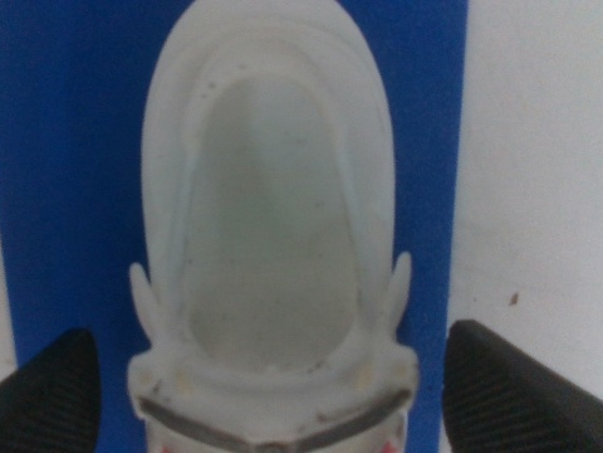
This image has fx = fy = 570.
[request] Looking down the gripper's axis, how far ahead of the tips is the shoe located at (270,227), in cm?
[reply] 2.0 centimetres
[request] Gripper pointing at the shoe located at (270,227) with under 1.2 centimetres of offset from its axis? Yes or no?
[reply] no
